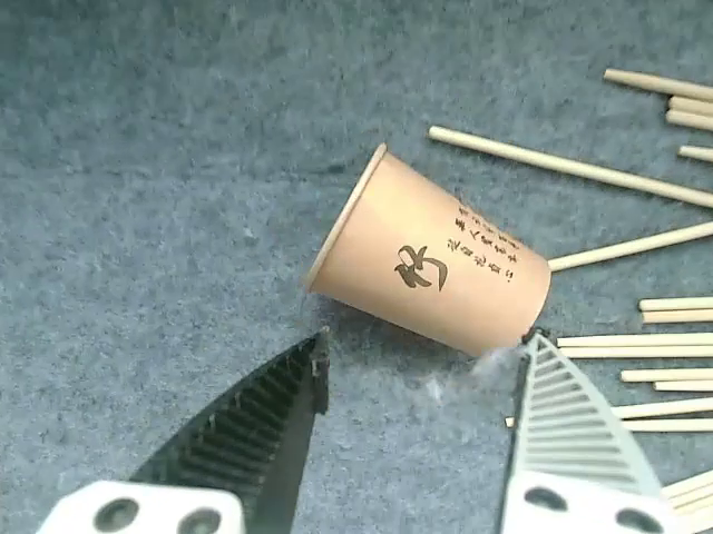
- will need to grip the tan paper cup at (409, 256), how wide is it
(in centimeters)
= 5.7
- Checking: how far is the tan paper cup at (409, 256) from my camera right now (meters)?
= 0.192
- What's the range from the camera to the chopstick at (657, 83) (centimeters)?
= 23.0
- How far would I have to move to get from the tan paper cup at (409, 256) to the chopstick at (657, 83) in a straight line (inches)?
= 5.8
